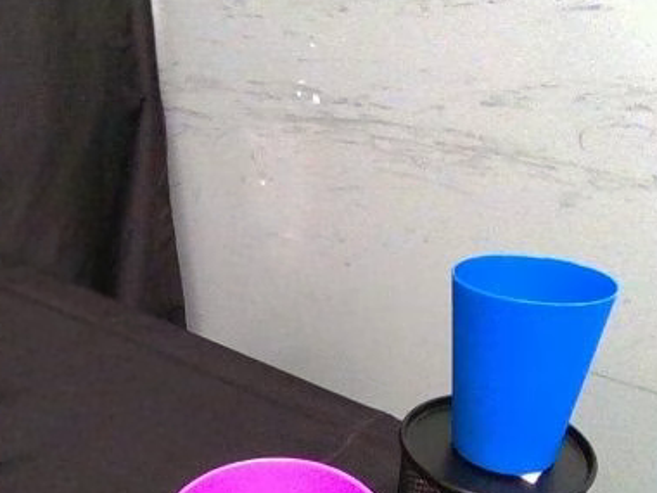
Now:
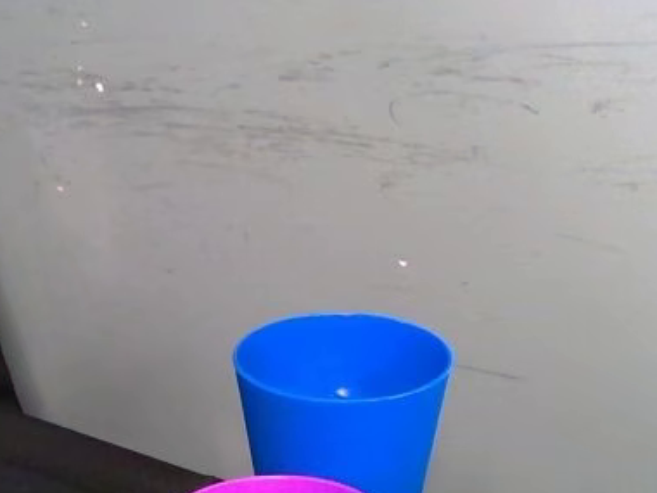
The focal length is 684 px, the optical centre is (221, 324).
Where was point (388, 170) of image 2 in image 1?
[569, 191]
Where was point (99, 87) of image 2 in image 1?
[316, 99]
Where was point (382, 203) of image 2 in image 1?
[559, 220]
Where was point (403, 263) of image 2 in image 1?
hidden
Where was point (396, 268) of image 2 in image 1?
hidden
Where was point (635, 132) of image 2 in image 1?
out of view
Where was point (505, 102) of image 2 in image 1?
out of view
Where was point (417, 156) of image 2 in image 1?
[599, 181]
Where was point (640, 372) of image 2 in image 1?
out of view
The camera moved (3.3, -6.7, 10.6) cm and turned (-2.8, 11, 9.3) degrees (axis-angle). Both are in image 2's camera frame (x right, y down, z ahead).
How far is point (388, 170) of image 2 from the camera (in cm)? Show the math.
Same point in image 1: (569, 191)
Lens distortion: small
With the camera's turn undone = (569, 191) rotated by (2.8, -11, -9.3) degrees = (394, 125)
Shift in y = 125 - 170 = -45 px
Pixels from centre = 125 - 324 = -199 px
Depth = (focal length * move down - pixels from centre * move ahead) / shift = (684 * (-6.7) - (-199) * 10.6) / (-45) = (-4582.8 - (-2109.4)) / (-45) = -2473.4 / (-45) = 55.0 cm
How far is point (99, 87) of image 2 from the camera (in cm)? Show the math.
Same point in image 1: (316, 99)
Lens distortion: small
With the camera's turn undone = (316, 99) rotated by (2.8, -11, -9.3) degrees = (144, 60)
Shift in x = 144 - 99 = 45 px
Pixels from centre = 144 - 221 = -77 px
Depth = (focal length * move right - pixels from centre * move ahead) / shift = (684 * 3.3 - (-77) * 10.6) / 45 = (2257.2 - (-816.2)) / 45 = 3073.4 / 45 = 68.3 cm
